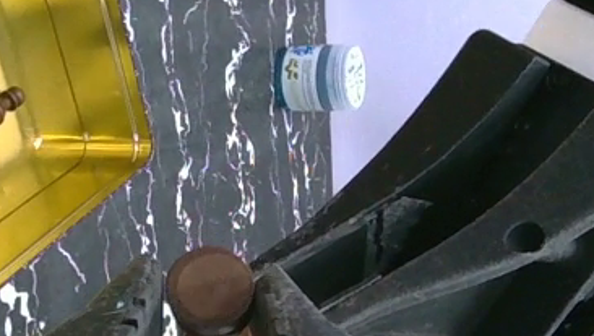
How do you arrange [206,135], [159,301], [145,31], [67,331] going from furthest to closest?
[206,135]
[145,31]
[159,301]
[67,331]

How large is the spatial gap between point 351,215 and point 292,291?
0.075 metres

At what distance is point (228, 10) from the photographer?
59.6cm

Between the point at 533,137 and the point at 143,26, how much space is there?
1.117 feet

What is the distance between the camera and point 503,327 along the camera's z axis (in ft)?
0.632

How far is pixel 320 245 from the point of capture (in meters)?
0.183

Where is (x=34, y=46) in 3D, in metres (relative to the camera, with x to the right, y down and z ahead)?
(-0.144, -0.067, 0.374)

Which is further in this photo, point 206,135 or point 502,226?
point 206,135

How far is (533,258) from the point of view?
174 mm

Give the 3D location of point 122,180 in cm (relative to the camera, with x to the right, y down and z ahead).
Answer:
(-9.6, 0.7, 37.8)

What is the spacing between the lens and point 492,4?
77.4cm

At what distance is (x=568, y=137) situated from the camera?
0.186 m

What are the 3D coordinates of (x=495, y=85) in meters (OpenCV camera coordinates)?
(0.054, -0.023, 0.201)

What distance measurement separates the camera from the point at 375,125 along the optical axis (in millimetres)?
842

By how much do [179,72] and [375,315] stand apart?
0.388m

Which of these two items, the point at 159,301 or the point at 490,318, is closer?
the point at 159,301

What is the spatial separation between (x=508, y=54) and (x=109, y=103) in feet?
0.828

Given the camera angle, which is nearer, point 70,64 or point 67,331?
point 67,331

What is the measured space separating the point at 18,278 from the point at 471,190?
270 mm

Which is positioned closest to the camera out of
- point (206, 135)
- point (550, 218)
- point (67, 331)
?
point (67, 331)

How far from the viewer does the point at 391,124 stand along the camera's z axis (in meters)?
0.835

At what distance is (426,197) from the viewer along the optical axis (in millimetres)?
197

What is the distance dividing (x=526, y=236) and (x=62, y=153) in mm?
292
